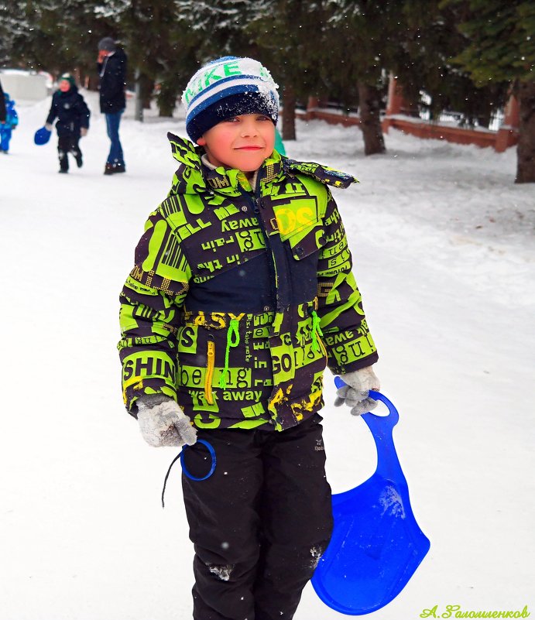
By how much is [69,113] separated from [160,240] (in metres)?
10.5

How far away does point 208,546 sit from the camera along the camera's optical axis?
2.01 metres

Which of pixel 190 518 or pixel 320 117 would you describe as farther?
pixel 320 117

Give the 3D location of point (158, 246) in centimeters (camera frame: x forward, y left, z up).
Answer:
(196, 28, 16)

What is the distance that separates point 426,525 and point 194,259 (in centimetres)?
159

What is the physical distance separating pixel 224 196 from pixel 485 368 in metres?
3.12

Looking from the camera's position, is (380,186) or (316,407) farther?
(380,186)

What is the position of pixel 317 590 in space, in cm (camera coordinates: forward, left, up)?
(221, -15, -81)

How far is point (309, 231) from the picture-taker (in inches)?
81.4

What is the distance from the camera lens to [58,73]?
31.9 metres

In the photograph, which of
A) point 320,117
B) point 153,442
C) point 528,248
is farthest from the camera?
point 320,117

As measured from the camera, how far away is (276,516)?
208 cm

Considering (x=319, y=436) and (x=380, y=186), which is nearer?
(x=319, y=436)

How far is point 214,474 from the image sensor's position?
78.5 inches

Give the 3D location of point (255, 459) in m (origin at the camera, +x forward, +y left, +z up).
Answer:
(2.05, 0.03, -0.40)

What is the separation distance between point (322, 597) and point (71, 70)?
33056 millimetres

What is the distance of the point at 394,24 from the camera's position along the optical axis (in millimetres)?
10742

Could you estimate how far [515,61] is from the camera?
7691 mm

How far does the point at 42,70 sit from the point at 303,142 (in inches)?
654

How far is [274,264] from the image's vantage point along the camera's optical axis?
1982mm

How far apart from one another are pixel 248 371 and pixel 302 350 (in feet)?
0.55

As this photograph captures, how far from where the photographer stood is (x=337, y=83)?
57.4 feet

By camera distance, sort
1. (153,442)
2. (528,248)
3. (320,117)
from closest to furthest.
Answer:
(153,442) → (528,248) → (320,117)
